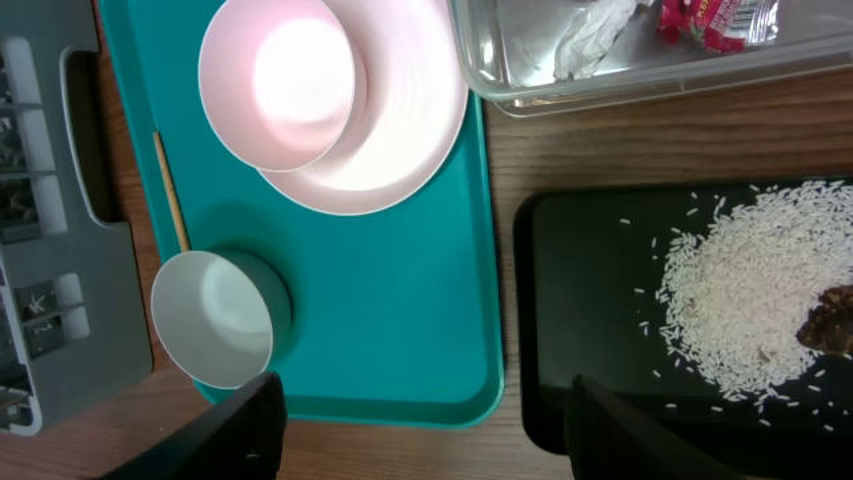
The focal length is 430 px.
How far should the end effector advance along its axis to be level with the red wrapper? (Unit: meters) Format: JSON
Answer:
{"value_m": 0.187}
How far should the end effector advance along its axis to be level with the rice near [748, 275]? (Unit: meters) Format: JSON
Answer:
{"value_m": 0.167}
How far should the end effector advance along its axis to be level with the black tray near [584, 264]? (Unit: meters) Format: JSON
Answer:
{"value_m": 0.199}
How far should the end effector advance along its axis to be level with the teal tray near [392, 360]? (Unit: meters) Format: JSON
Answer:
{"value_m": 0.218}
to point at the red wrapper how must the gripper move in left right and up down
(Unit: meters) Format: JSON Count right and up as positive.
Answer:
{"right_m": 0.164, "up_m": 0.080}
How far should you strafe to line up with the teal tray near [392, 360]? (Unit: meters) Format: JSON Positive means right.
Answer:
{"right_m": -0.027}
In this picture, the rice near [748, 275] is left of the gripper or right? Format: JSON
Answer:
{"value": "right"}
